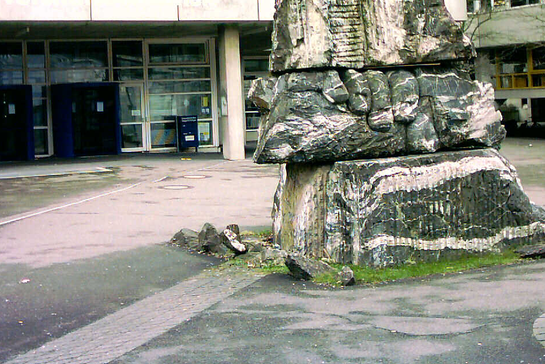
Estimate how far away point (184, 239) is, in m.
10.375
